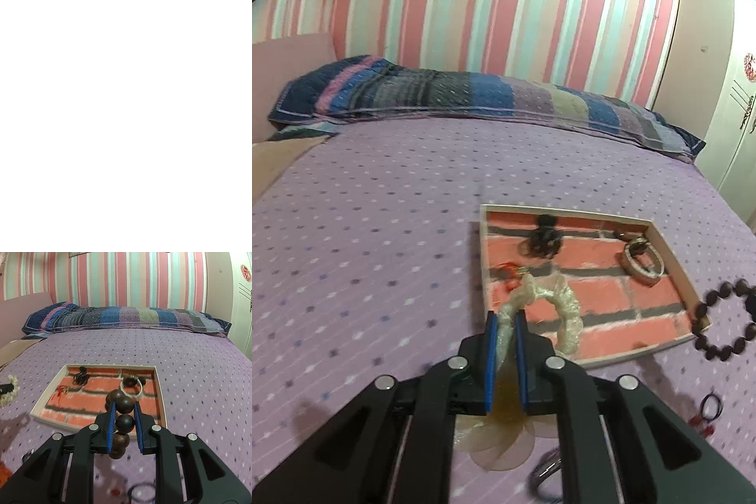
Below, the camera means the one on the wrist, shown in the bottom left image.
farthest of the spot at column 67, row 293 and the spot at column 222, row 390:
The spot at column 67, row 293
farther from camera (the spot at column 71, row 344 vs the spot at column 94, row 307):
The spot at column 94, row 307
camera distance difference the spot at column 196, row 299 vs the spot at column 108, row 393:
0.81 m
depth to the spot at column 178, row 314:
0.91 m
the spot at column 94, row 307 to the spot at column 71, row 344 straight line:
1.04 m
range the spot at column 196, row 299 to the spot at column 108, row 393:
1.71 m
